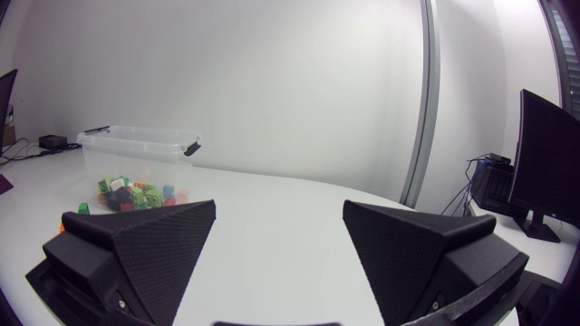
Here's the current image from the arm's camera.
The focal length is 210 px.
[request] Say whether the spot at (141,132) is located less than 20 cm from the camera that shot this. Reply YES or NO.
[reply] NO
[request] Tell me the distance from the viewpoint to the spot at (425,38).
[reply] ~53.7 cm
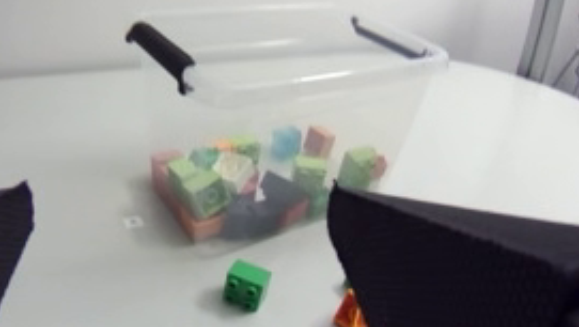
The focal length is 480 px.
[request] Say whether the spot at (387,191) is located less than 90 cm from the camera that shot this. Reply YES or NO.
[reply] YES
[request] Tell me the distance from the viewpoint to the spot at (456,1).
[reply] ~113.1 cm
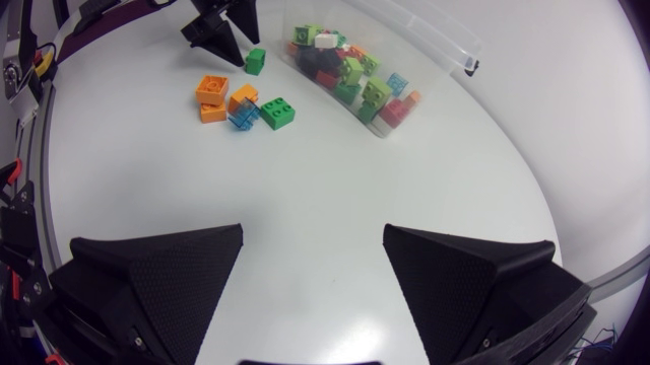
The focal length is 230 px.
[request] Say whether the spot at (461,178) is located less than 10 cm from the camera that shot this. Reply YES or NO.
[reply] NO
[request] Tell me the distance from the viewpoint to the spot at (368,55).
[reply] ~24.5 cm
